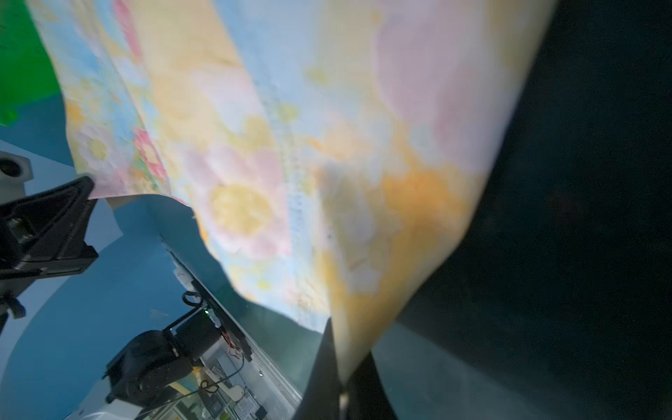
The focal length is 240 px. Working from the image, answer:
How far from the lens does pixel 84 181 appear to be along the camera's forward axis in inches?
8.84

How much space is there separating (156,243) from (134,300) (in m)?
0.15

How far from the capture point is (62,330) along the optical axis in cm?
52.1

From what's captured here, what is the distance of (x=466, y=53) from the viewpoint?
4.1cm

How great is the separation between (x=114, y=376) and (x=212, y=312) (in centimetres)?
13.3

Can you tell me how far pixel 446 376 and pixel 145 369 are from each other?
1.405 feet

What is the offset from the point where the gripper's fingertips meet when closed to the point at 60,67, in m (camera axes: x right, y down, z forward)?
(-0.207, -0.140, 0.082)

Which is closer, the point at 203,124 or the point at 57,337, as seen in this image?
the point at 203,124

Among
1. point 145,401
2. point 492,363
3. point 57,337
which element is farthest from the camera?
point 57,337

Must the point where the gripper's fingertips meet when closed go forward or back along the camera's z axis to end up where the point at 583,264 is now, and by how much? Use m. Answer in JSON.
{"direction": "back", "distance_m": 0.047}

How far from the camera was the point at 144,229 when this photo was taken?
596mm

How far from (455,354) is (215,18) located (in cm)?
12.2

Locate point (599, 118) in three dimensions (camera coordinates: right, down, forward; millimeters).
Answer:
(42, -11, 37)

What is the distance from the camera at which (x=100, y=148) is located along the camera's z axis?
22.1 cm

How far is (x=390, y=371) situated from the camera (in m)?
0.12

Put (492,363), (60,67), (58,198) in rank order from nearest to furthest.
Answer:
(492,363), (60,67), (58,198)

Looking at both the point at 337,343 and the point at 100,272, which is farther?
the point at 100,272

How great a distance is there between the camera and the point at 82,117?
204 mm

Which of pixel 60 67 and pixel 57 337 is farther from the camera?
pixel 57 337

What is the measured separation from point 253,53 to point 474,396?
0.12m

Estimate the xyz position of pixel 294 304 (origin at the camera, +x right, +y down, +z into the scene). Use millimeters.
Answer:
(-22, 52, 120)

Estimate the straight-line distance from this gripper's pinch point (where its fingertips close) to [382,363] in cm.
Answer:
4.3

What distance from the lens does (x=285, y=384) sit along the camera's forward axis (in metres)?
0.31

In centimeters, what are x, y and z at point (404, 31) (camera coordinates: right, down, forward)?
(1.2, -2.8, 4.3)

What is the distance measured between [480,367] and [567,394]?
0.068 ft

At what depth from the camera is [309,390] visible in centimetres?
6.1

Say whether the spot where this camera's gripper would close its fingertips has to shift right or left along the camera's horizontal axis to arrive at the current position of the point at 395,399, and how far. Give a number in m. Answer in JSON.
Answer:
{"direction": "right", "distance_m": 0.031}
